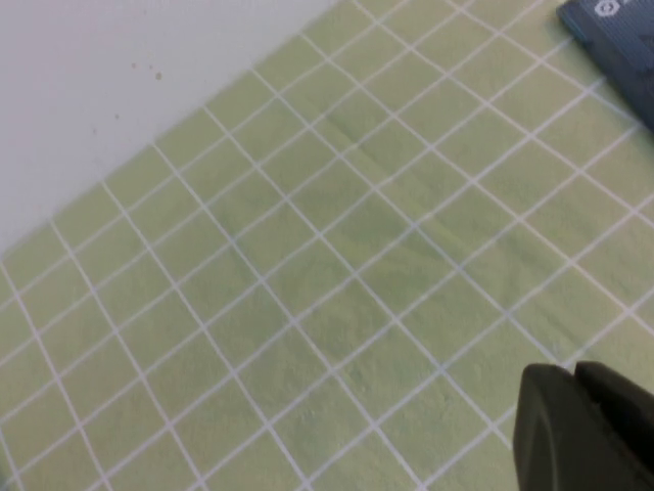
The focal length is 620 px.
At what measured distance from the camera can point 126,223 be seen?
19.71 inches

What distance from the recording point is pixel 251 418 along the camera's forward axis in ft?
1.28

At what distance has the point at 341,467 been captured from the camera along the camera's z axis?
360 millimetres

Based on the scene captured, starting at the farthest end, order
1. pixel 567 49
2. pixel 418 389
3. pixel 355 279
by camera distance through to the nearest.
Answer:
1. pixel 567 49
2. pixel 355 279
3. pixel 418 389

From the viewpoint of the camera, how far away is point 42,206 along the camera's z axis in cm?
51.2

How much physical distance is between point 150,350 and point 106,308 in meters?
0.06

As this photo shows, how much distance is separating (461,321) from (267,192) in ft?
0.60

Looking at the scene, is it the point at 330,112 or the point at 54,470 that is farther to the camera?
the point at 330,112

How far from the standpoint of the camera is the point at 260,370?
0.41m

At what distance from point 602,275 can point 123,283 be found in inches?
13.21

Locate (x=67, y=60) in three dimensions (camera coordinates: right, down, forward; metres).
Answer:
(-0.184, -0.140, 0.450)

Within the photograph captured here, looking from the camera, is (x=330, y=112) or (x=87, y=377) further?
(x=330, y=112)

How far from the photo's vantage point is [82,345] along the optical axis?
45.4cm

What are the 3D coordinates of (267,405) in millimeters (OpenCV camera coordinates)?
(-35, 96, 392)

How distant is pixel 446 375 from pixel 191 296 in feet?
0.63

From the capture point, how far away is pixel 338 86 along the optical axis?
51.3cm

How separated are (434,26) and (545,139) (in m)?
0.15

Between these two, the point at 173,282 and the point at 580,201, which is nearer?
the point at 580,201

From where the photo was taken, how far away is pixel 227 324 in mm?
429

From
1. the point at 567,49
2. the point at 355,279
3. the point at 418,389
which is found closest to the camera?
the point at 418,389

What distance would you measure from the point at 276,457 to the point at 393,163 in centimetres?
22.6

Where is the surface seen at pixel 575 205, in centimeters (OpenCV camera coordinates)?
(16.5, -3.2, 40.6)

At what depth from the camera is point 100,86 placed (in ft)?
1.57
